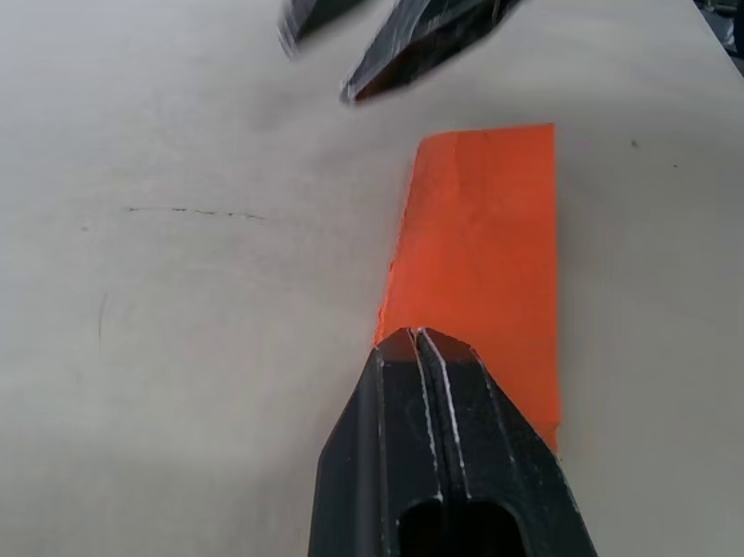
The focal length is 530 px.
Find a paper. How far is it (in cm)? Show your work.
Location: (482, 236)
Opposite edges: (385, 290), (557, 287)
Size in the image = sqrt((557 - 385)**2 + (290 - 287)**2) = 172 px
Actual size ~ 3.8 cm
Depth = focal length * actual size / size in the image = 530 * 3.8 / 172 = 11.7 cm
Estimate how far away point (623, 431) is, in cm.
10.4
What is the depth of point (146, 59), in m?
0.18
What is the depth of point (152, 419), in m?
0.10
